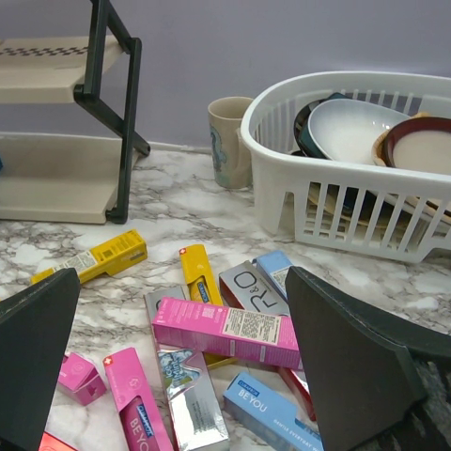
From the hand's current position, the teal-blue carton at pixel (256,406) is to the right.
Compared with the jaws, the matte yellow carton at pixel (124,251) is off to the left.
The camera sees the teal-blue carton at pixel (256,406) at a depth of 0.35 meters.
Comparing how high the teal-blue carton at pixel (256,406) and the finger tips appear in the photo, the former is lower.
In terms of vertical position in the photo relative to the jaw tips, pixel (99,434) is further down.
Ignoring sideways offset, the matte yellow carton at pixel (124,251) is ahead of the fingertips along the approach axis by 0.23 meters.
